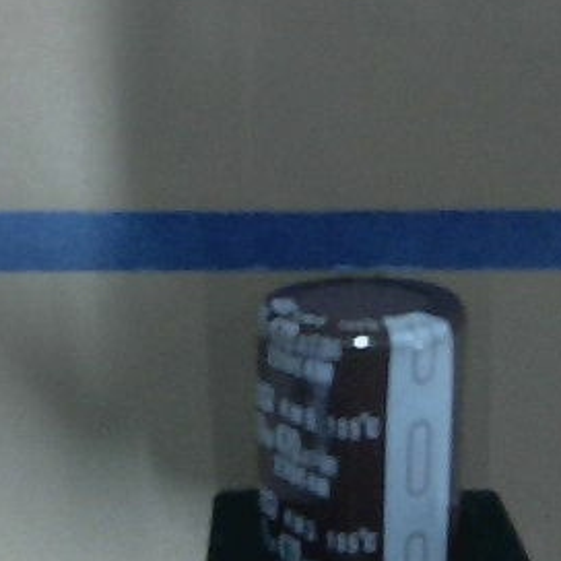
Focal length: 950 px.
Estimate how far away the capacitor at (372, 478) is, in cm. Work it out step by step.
True size: about 2.8 cm
Edge pixels: (260, 474), (453, 481)
Apparent size = sqrt((453 - 260)^2 + (481 - 474)^2) = 193 px
Depth = focal length * true size / apparent size = 950 * 2.8 / 193 = 13.8 cm
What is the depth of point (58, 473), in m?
0.17
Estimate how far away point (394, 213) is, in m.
0.15
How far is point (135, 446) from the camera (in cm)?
16.3
